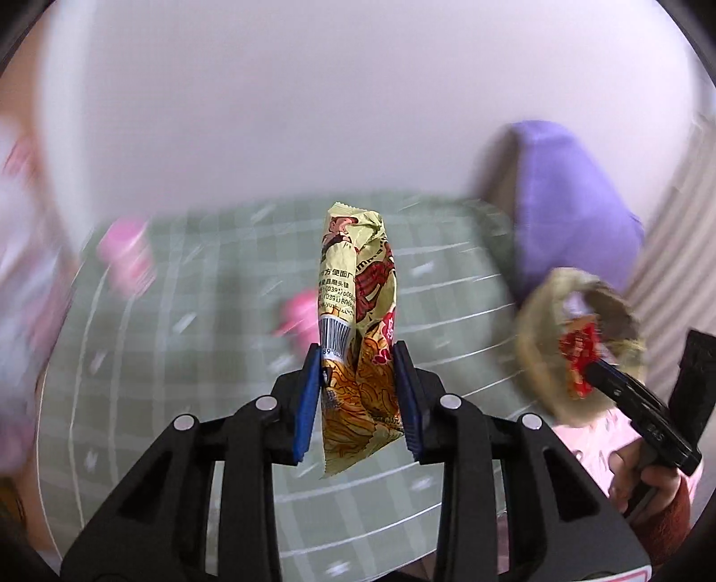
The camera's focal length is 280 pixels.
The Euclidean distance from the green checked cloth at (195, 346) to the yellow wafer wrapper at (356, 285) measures 184 millimeters.
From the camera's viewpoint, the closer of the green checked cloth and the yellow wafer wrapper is the yellow wafer wrapper.
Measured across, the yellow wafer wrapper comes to 30 millimeters.
